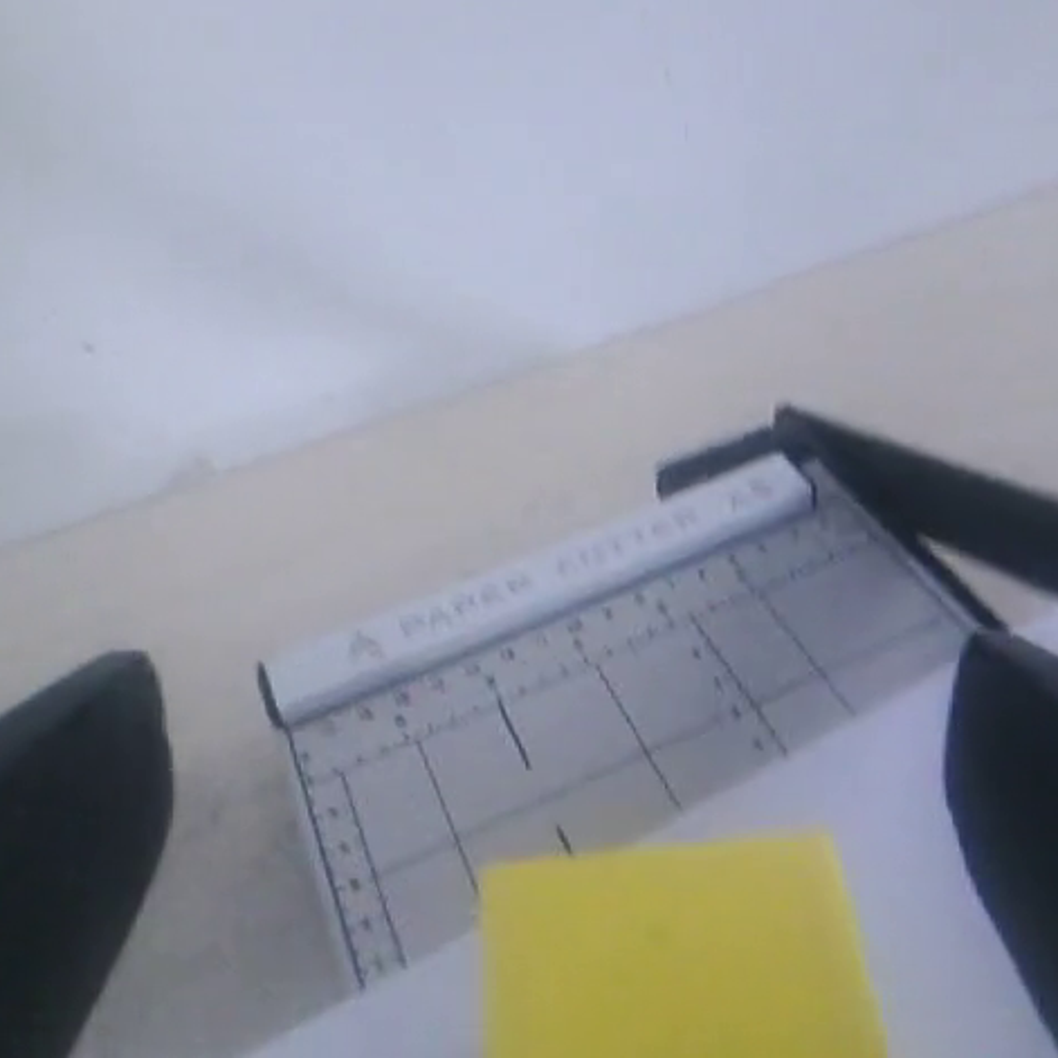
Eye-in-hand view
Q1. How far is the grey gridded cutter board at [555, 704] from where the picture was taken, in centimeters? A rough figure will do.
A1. 28

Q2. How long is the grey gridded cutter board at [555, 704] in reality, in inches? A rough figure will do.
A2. 7

